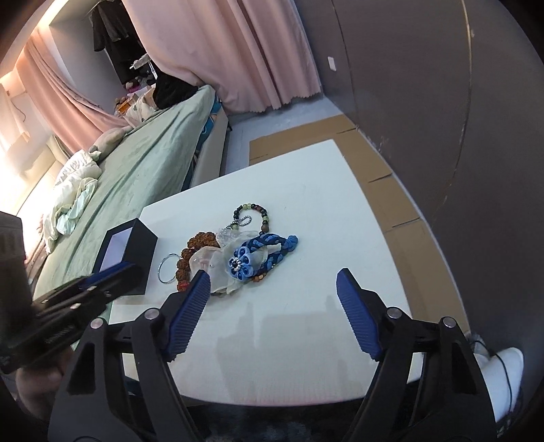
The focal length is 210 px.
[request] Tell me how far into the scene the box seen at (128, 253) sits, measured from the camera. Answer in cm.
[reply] 26.3 centimeters.
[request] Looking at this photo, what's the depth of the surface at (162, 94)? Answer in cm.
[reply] 121.7 centimeters.
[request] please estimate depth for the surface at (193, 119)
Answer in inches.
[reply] 35.2 inches.
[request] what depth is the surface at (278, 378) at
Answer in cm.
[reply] 15.4 centimeters.
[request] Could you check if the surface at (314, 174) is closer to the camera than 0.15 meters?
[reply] No.
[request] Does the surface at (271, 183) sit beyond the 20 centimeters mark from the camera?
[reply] Yes.
